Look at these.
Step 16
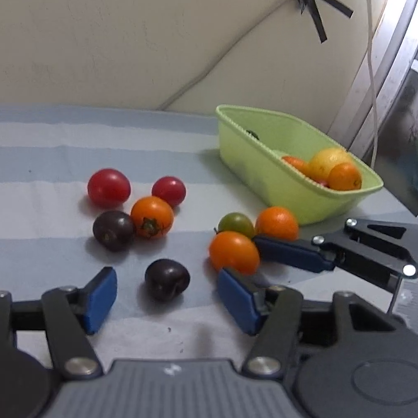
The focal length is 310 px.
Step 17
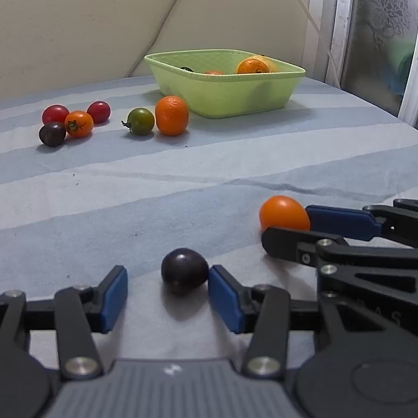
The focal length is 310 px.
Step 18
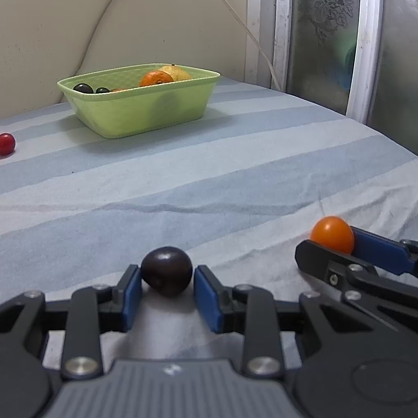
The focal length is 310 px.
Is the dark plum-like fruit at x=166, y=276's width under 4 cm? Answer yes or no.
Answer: yes
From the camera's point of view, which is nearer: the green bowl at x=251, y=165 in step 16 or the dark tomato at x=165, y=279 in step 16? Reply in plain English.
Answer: the dark tomato
